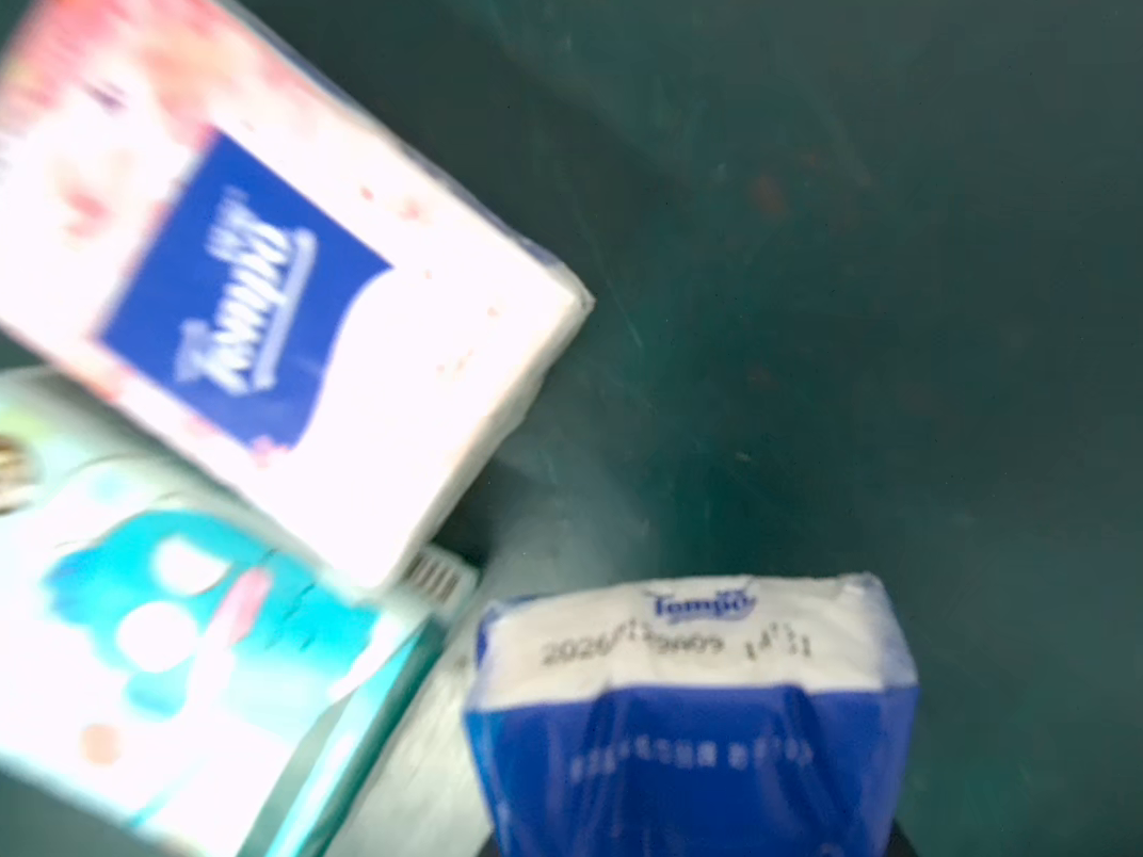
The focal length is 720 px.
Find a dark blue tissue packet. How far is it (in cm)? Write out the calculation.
Position in the image: (687, 777)
Edges: (494, 828), (891, 828)
Span in pixels = 891 − 494 = 397 px
True span ≈ 3.6 cm
Distance from the camera = focal length × true span / span in pixels = 720 × 3.6 / 397 = 6.5 cm
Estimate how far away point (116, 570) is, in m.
0.11
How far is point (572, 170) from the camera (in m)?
0.13
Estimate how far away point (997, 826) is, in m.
0.15
